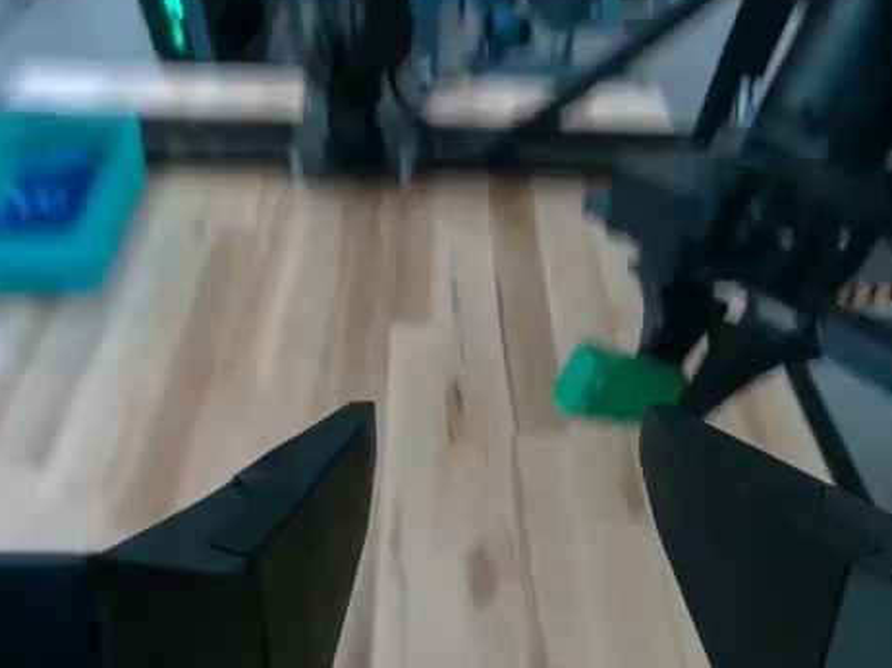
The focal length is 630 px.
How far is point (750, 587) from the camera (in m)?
0.075
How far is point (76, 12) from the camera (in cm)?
269.6
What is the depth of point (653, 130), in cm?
68.0
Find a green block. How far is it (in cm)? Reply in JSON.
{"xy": [614, 381], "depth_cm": 30.1}
